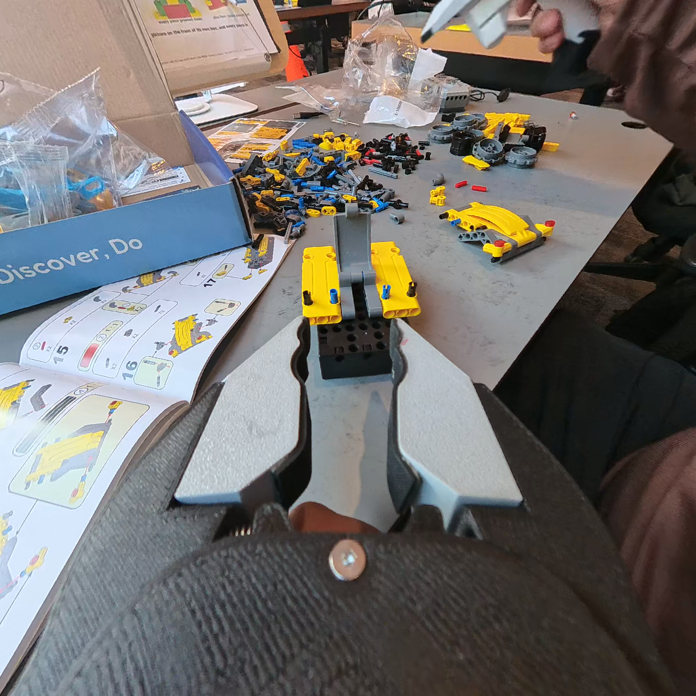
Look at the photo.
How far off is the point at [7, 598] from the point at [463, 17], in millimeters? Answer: My estimate is 509mm.
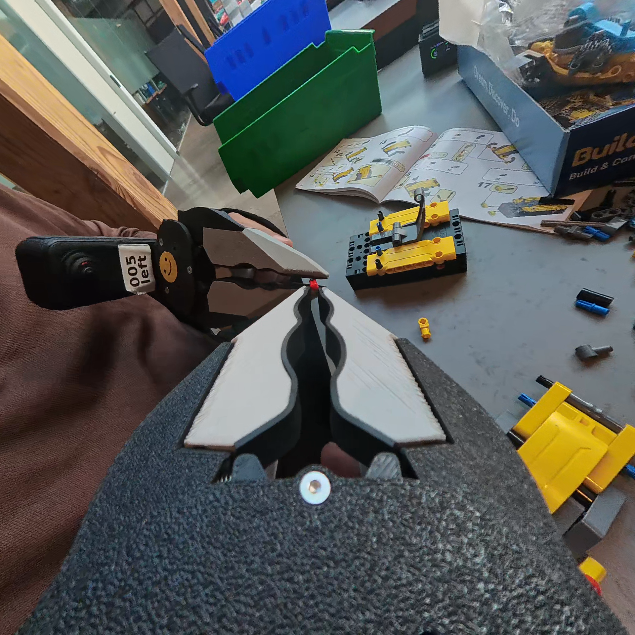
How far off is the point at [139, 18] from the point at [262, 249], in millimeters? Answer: My estimate is 6952mm.
